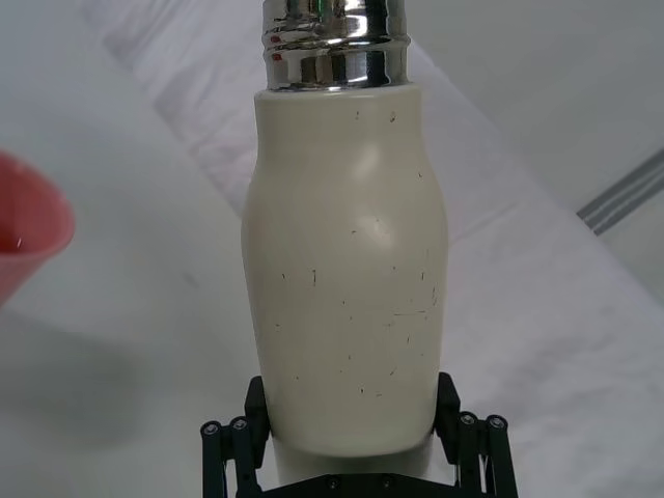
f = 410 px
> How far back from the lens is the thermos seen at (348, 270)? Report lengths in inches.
approx. 4.3 inches
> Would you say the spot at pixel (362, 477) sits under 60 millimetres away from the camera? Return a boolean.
false
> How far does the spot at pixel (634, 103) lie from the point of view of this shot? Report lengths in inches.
approx. 24.2 inches
